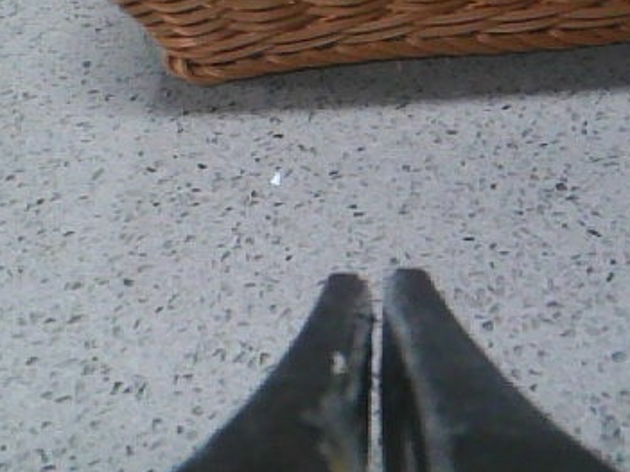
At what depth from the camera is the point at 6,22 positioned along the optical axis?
0.998ft

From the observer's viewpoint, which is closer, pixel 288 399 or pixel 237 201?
pixel 288 399

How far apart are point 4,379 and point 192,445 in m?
0.044

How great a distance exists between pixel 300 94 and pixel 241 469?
19.0 cm

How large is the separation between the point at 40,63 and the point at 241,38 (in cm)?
7.7

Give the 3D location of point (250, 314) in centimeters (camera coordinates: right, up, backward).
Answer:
(-1.3, -1.6, -19.0)

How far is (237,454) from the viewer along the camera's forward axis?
0.234 ft

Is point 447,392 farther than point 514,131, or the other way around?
point 514,131

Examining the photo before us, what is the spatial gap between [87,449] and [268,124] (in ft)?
0.335

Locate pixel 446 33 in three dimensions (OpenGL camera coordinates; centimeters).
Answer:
(3.6, 5.6, -24.1)

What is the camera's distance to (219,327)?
0.188 metres

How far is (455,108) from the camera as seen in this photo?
0.236 metres

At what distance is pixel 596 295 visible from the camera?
0.182 m

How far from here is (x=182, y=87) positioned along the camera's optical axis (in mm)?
260

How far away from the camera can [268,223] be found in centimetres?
21.0

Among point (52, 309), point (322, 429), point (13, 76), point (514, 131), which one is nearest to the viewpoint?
point (322, 429)

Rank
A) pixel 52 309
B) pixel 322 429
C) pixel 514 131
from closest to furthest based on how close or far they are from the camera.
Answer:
pixel 322 429
pixel 52 309
pixel 514 131

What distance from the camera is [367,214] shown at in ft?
0.686

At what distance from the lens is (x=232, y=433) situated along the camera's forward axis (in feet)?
0.248

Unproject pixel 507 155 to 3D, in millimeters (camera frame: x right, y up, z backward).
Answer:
(48, 20, -219)

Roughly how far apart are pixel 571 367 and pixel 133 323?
8.9 cm

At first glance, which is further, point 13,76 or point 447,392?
point 13,76

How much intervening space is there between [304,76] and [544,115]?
0.072 metres
